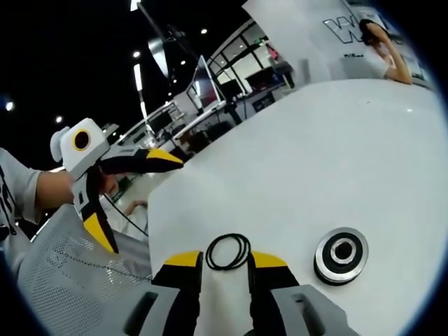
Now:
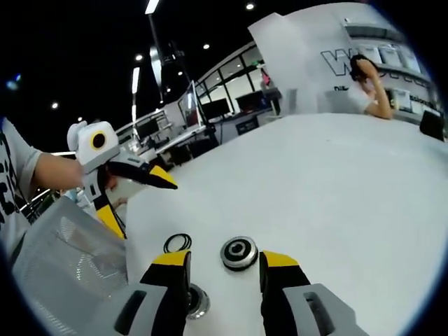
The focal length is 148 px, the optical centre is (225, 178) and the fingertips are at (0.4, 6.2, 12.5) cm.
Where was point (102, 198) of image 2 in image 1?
[90, 205]
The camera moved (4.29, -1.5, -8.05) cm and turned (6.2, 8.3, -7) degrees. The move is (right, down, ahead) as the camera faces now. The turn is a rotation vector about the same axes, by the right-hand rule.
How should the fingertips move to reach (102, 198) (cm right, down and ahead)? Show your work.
In image 1: (90, 205)
Lens distortion: significant, but it mostly cancels in the depth
Without the rotation = (90, 205) rotated by (-6.2, -8.3, 7) degrees = (36, 206)
Disparity in x = 36 - 102 = -66 px
Pixels from centre = 36 - 225 = -189 px
Depth = (focal length · move right - pixels from centre · move ahead) / disparity = (148 · 4.29 - (-189) · (-8.05)) / (-66) = (634.92 - 1521.45) / (-66) = -886.53 / (-66) = 13.4 cm
Right of the camera ≈ -15.0 cm
Down from the camera ≈ 2.4 cm
Offset = (right, down, depth) - fingertips = (-15.0, 2.4, 13.4) - (0.4, 6.2, 12.5) = (-15.4, -3.8, 0.9) cm
Between the fingers? no
